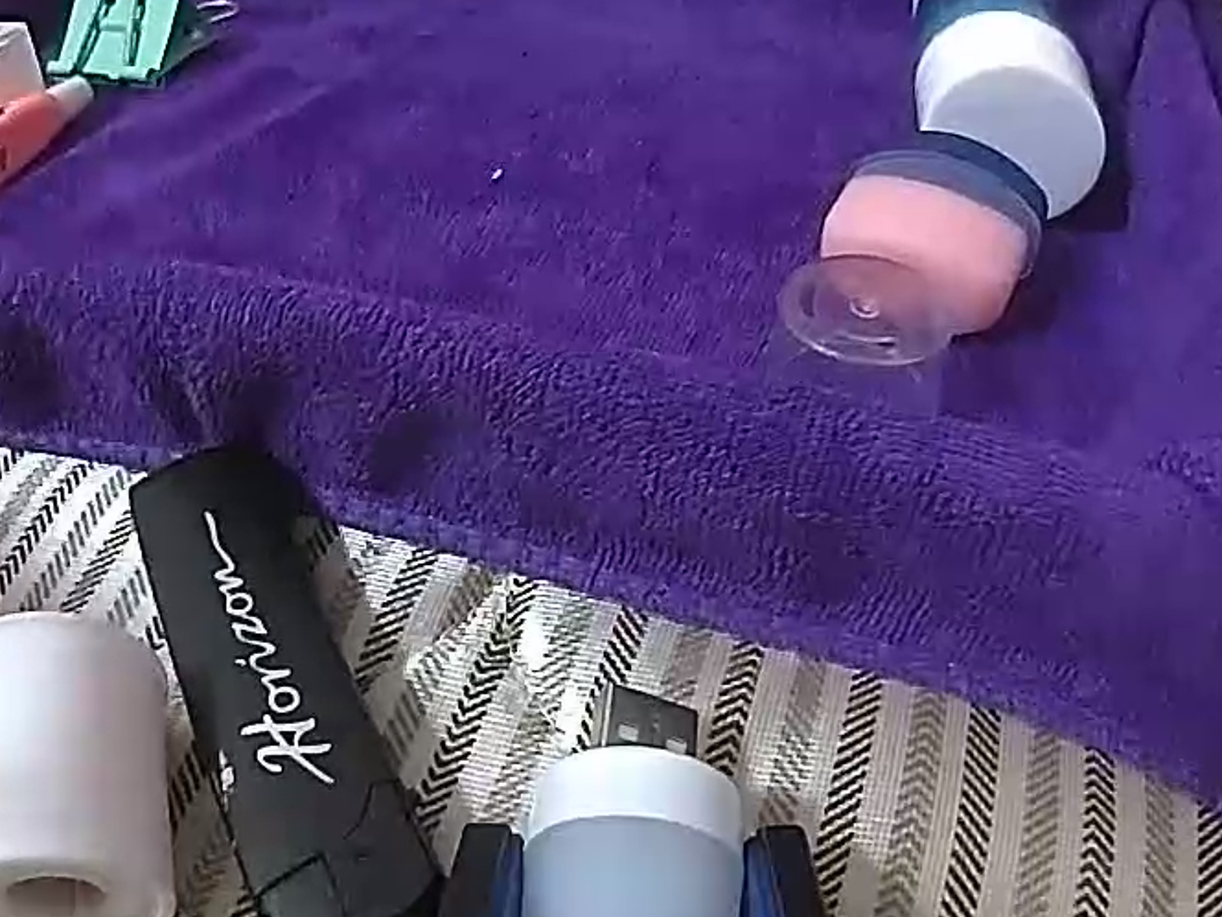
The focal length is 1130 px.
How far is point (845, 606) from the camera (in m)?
0.136
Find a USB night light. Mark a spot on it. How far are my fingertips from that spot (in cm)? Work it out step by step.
Where the fingertips would meet: at (644, 884), depth ≈ 12.9 cm
USB night light: at (628, 868), depth ≈ 10.9 cm
Forward = object depth − fingertip depth = 10.9 − 12.9 = -2.0 cm
Right of the fingertips ≈ -0.2 cm
Down from the fingertips ≈ -0.7 cm
Straight-line distance = √(forward² + right² + down²) = √((-2.0)² + (-0.2)² + (-0.7)²) = 2.1 cm
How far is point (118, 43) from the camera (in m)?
0.250
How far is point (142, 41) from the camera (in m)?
0.247
